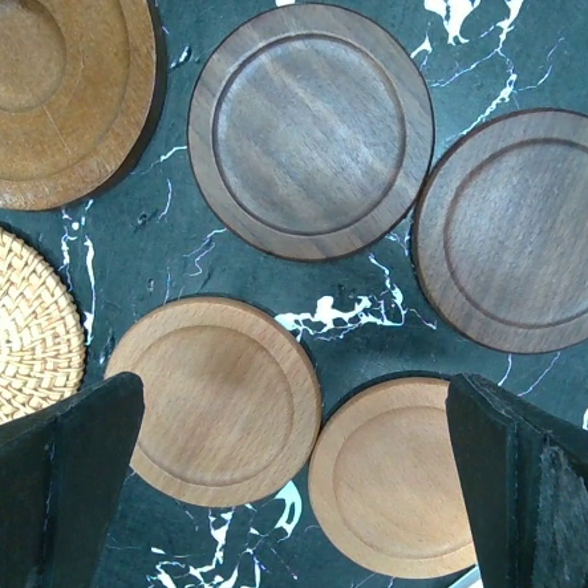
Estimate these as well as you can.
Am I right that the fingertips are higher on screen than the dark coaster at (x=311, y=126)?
no
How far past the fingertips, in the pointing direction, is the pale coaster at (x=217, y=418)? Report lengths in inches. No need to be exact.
around 1 in
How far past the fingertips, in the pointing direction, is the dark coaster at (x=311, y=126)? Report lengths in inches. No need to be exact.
around 4 in
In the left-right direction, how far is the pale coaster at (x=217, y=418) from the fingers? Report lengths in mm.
35 mm left
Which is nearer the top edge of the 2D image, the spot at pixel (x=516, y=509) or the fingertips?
the fingertips
